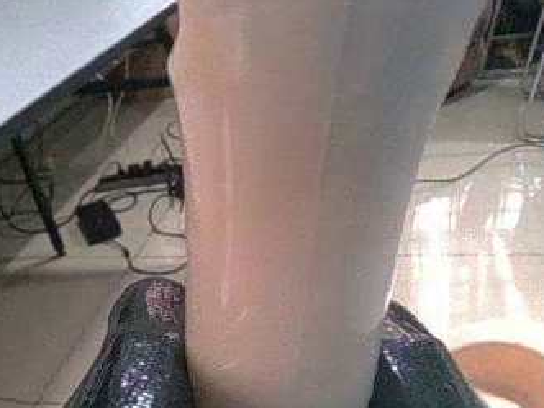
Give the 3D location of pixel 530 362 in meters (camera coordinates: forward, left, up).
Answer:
(0.545, -0.204, -0.127)

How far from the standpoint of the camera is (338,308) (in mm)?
62

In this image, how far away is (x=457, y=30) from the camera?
69 mm

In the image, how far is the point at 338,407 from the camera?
0.224 feet

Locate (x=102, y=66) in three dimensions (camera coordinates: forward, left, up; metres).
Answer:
(0.750, 0.191, 0.155)

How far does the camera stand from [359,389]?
0.07 m

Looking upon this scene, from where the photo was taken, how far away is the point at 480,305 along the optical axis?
4.021 ft

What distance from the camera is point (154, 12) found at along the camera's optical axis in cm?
89.4

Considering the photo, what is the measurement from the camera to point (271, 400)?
0.07 m

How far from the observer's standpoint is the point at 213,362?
0.07 meters

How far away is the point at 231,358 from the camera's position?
0.07 m

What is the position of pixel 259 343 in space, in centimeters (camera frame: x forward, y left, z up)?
(6.3, 0.1, -1.3)
